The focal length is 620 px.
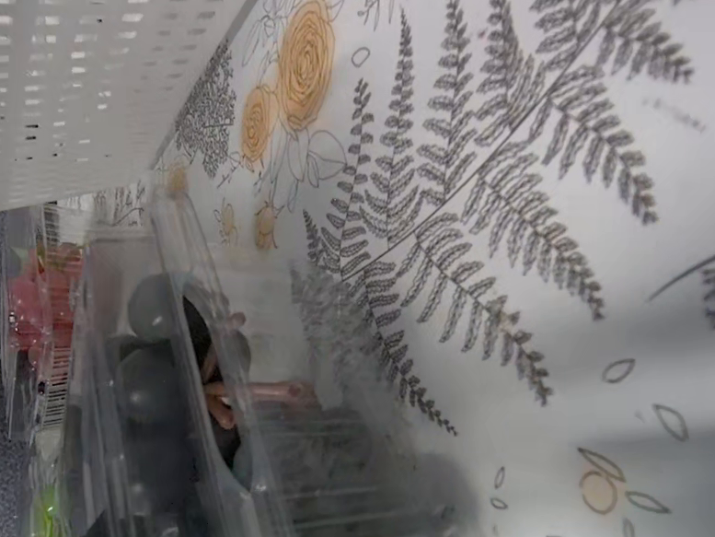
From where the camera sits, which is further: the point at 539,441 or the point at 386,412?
the point at 386,412

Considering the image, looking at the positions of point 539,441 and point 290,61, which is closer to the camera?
point 539,441

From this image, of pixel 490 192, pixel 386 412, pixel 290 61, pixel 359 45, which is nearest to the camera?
pixel 490 192

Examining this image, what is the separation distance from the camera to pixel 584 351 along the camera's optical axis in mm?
122

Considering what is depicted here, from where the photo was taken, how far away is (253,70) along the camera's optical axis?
0.26 meters

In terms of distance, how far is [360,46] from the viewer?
0.19 m

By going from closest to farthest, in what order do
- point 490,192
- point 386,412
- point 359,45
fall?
point 490,192 → point 386,412 → point 359,45

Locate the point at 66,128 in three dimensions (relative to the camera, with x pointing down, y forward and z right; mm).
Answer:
(-57, 275, -130)

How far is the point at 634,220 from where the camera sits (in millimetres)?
116

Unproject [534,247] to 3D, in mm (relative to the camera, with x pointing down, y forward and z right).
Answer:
(-3, 134, 36)

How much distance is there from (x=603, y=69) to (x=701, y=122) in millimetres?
23

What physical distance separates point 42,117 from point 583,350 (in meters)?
0.23

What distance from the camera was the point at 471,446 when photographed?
0.474ft

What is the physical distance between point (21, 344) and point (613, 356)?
0.41 m

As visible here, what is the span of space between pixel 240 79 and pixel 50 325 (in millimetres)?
223

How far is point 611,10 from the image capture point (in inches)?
4.85

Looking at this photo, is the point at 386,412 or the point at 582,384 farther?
the point at 386,412

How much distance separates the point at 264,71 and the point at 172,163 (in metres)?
0.12

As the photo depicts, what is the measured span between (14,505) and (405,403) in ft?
2.35

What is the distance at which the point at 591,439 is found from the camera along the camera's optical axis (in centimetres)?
11.9

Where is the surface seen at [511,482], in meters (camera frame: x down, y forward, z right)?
(0.044, 0.134, 0.033)

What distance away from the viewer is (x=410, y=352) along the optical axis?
0.542ft

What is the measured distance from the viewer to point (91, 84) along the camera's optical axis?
0.25 m
